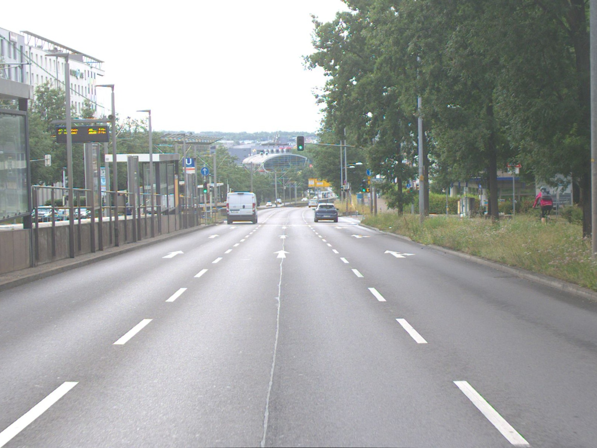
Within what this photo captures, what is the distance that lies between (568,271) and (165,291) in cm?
751

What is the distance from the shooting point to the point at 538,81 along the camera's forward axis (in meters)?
25.8

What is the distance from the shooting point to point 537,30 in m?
24.6

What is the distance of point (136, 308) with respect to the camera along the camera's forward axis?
18.5 metres

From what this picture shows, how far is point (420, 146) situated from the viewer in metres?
60.1

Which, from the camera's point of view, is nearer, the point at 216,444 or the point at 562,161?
the point at 216,444

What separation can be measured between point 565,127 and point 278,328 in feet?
40.0

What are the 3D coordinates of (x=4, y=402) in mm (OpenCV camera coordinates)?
(-2303, 1389, 10025)

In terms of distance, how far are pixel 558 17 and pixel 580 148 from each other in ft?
9.08

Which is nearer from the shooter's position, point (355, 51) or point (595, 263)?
point (595, 263)

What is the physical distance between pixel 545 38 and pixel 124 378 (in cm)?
1544

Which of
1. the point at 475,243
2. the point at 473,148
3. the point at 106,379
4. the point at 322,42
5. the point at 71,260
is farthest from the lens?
the point at 322,42

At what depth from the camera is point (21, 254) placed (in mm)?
25283

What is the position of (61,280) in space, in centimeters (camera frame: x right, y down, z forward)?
(-453, 107, 2444)

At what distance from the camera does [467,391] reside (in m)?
10.6

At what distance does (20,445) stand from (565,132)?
19.5 m

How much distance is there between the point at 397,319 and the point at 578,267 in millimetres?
6517

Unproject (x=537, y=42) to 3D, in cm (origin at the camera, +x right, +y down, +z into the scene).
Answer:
(457, -345, 2447)

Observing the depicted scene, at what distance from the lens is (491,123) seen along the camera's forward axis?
37.2 meters

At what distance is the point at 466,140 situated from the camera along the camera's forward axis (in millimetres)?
36846

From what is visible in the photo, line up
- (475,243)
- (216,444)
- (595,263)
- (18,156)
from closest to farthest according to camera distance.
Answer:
(216,444)
(595,263)
(18,156)
(475,243)

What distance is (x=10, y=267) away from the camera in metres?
24.3

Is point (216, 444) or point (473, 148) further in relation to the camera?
point (473, 148)
